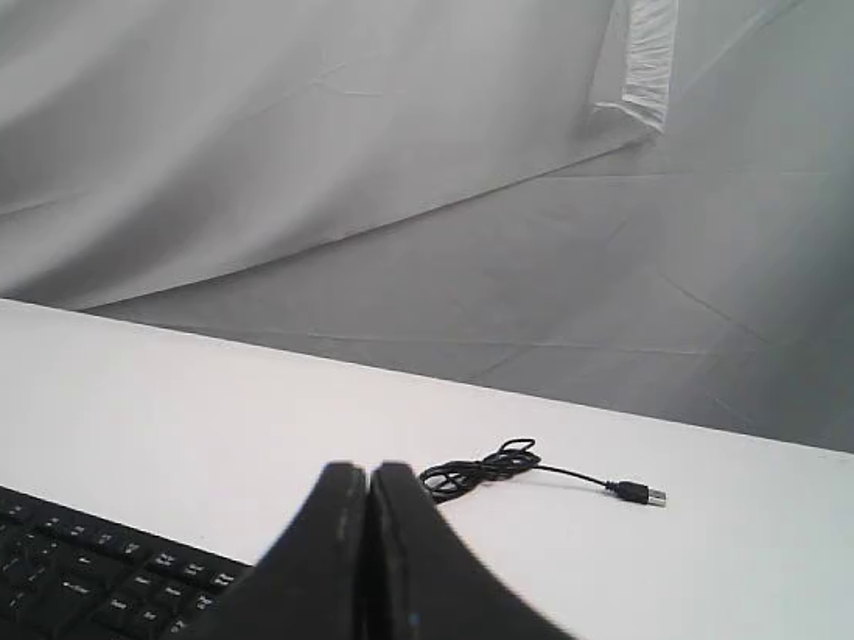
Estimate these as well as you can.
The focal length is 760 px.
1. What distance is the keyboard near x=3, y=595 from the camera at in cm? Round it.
39 cm
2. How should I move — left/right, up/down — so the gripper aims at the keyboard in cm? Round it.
Left 18 cm / down 18 cm
